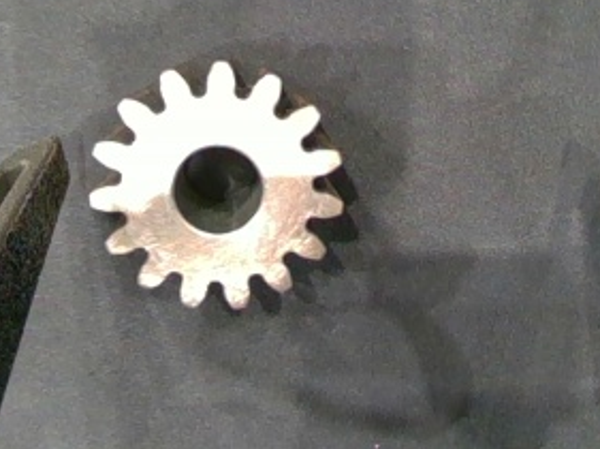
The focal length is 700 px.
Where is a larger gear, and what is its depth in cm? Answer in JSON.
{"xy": [223, 129], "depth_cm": 11.6}
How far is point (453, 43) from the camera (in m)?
0.140
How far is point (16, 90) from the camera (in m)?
0.137
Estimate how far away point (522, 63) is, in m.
0.141
